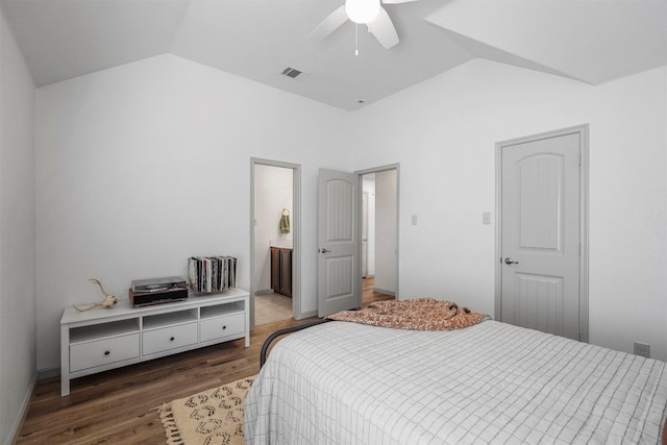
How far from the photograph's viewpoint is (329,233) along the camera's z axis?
167 inches

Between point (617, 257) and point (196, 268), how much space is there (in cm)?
358

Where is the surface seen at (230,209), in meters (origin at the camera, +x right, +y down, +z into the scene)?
(-1.16, -0.14, 3.54)

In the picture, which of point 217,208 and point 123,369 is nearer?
point 123,369

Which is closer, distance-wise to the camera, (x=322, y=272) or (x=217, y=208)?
(x=217, y=208)

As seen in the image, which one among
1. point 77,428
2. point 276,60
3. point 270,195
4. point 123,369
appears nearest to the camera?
point 77,428

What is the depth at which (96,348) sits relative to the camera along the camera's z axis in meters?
2.41

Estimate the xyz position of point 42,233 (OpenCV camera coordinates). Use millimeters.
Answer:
(-2368, 93, 2557)

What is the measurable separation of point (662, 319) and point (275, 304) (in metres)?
4.12

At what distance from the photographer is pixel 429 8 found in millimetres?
2359

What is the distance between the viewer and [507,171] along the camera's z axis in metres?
3.02

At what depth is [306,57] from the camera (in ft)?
10.3

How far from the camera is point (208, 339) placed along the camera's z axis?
2965 mm

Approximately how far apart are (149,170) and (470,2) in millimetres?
3061

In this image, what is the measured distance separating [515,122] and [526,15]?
1.04 m

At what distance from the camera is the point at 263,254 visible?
18.3 feet

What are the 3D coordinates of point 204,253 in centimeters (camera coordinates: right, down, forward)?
(-137, 33, 336)

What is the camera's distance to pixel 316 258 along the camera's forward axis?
4309 mm

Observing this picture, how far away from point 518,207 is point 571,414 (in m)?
2.27

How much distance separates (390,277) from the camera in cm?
554

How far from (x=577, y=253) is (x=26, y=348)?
13.9 ft

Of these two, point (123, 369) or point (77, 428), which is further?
point (123, 369)

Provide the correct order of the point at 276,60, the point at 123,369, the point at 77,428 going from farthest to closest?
the point at 276,60
the point at 123,369
the point at 77,428
